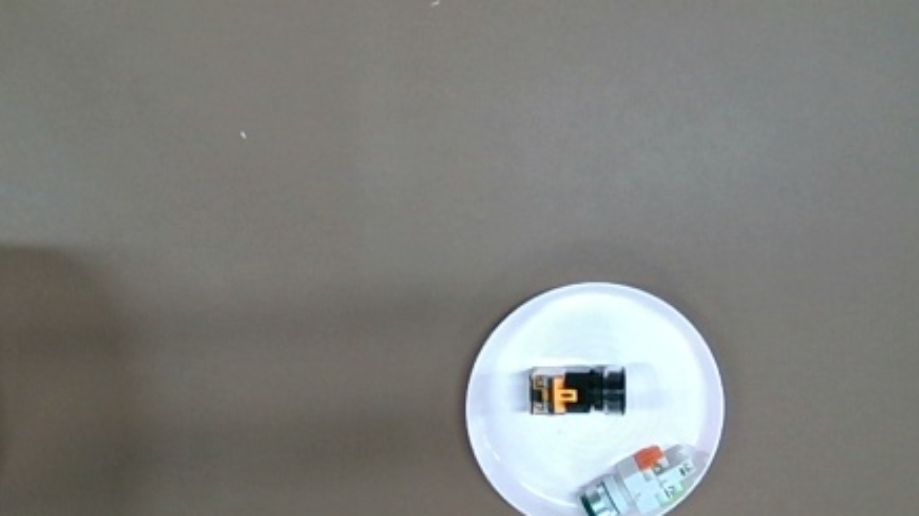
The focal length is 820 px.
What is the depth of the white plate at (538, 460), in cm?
59.6
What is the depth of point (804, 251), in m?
0.588
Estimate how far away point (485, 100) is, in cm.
58.7
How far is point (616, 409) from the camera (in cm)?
57.3
